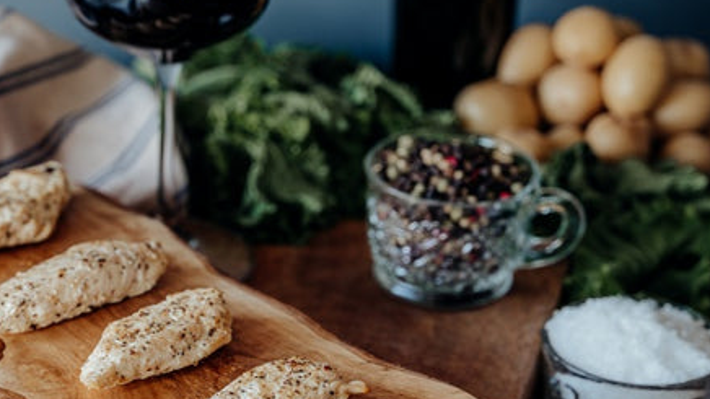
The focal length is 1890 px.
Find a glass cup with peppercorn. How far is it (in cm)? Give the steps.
Position in the image: (461, 219)
Endpoints: (367, 210), (583, 228)
Apparent size = sqrt((583 - 367)^2 + (228 - 210)^2) = 217 px
Real size: about 12.1 cm
Distance = focal length * real size / apparent size = 1890 * 12.1 / 217 = 105.4 cm
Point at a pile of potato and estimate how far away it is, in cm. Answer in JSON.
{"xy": [604, 95], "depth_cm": 116.6}
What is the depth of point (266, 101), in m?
1.162
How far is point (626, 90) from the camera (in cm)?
114.7
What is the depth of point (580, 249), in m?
1.098
